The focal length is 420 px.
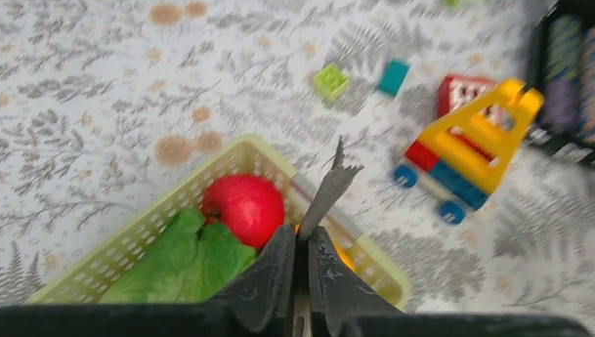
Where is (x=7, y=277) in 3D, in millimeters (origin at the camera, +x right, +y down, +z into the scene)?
(-279, 106, 404)

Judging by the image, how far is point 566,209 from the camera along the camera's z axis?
474 mm

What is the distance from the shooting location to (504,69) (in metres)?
0.56

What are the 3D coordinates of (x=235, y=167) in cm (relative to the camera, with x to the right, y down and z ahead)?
(-5.9, -0.1, 40.7)

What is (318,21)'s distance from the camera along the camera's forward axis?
0.57 metres

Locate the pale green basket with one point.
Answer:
(136, 231)

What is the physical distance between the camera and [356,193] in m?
0.47

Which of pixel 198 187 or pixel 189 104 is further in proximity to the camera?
pixel 189 104

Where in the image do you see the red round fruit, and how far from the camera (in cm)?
(244, 208), 36.9 cm

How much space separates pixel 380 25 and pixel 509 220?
0.30 m

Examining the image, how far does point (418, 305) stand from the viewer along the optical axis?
1.367ft

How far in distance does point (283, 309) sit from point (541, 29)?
60.8cm

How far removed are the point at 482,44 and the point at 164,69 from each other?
1.384ft

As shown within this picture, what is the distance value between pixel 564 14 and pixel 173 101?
1.715 ft

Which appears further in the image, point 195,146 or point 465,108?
point 195,146

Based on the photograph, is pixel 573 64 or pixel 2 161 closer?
pixel 2 161

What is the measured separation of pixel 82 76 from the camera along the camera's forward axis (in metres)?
0.51

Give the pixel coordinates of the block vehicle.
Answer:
[472,144]

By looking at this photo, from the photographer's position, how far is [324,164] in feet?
1.57

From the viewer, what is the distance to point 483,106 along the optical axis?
1.153 ft
